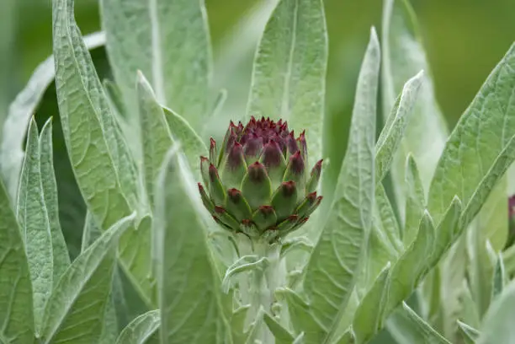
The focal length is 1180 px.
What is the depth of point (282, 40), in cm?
76.9
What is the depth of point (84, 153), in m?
0.632
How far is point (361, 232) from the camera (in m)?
0.563
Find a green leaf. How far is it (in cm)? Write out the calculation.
Pixel: (347, 211)
Endpoints: (319, 342), (374, 31)
Size in pixels = sqrt((374 - 319)^2 + (342 - 31)^2) = 316 px
Real size ≈ 15.0 cm
Depth = focal length * real size / size in pixels = 1180 * 15.0 / 316 = 56.0 cm
